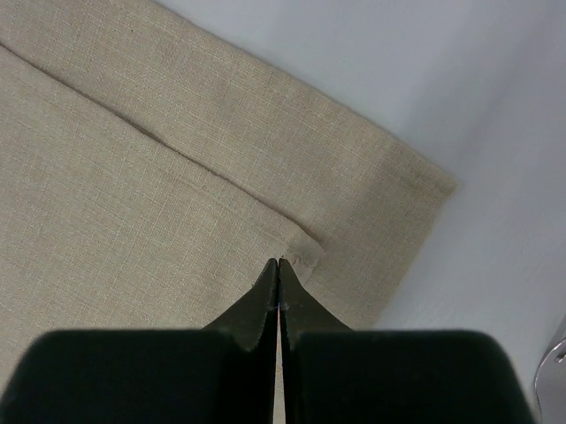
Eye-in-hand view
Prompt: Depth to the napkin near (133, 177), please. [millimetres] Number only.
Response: 163

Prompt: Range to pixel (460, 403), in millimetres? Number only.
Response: 29

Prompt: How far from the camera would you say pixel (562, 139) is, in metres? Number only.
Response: 0.143

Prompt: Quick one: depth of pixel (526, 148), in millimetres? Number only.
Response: 145

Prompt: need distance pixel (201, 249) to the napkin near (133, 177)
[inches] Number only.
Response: 1.8

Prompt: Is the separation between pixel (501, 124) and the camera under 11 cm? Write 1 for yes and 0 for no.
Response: 0

